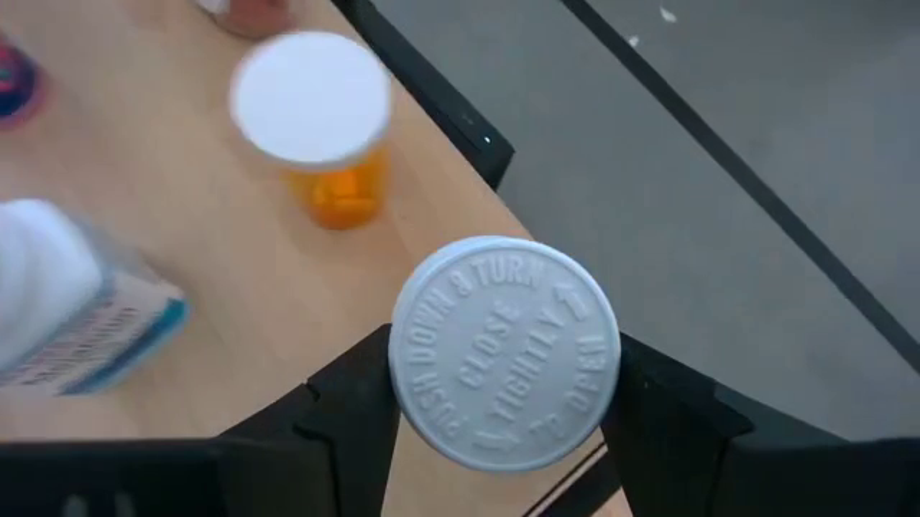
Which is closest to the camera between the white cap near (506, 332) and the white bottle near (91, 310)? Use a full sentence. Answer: The nearer to the camera, of the white cap near (506, 332) and the white bottle near (91, 310), is the white cap.
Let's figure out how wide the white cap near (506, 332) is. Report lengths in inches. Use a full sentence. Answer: Side to side, the width of the white cap near (506, 332) is about 1.7 in.
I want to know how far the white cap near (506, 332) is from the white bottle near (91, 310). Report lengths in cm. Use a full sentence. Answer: In the real scene, the white cap near (506, 332) and the white bottle near (91, 310) are separated by 11.3 cm, point to point.
